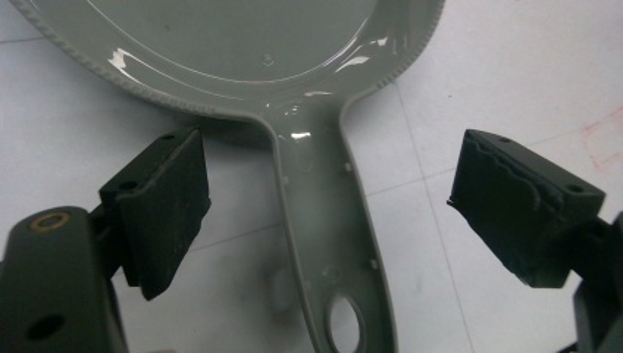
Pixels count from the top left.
Could you estimate how far the point at column 253, row 53 is from the camera?
=> 14.0 cm
which is deeper the point at column 500, row 25 or the point at column 559, row 186
=> the point at column 500, row 25
In terms of depth, which comes first from the camera: the point at column 453, row 80 or the point at column 285, row 96?
=> the point at column 285, row 96
Where along the depth axis is the point at column 319, row 44, counting from the camera?
=> 14.9 cm
